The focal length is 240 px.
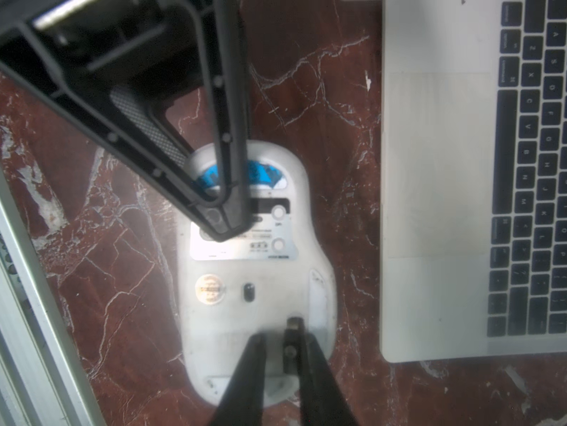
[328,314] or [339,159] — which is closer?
[328,314]

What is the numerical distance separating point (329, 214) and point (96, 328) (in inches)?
8.51

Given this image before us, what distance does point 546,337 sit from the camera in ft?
0.703

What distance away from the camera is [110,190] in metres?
0.191

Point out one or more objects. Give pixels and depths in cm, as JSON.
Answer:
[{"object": "receiver", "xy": [293, 332], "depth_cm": 9.3}, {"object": "white mouse", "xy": [254, 281], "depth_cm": 9.4}]

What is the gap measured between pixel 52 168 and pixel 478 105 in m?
0.344

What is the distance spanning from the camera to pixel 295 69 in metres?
0.191

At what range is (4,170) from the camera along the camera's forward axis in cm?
18.5

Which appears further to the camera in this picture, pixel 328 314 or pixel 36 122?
pixel 36 122

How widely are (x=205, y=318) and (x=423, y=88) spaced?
0.707 feet

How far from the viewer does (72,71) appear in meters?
0.064

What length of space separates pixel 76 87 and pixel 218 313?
0.082m

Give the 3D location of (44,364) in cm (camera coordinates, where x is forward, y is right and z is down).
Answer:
(20.0, -20.2, 11.9)

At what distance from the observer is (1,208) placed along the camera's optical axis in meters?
0.186

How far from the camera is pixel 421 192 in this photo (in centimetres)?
19.7

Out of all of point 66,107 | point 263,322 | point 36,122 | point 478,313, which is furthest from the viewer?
point 478,313

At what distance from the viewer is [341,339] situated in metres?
0.214

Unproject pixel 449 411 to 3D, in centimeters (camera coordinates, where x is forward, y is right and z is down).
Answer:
(22.6, 15.5, 17.1)
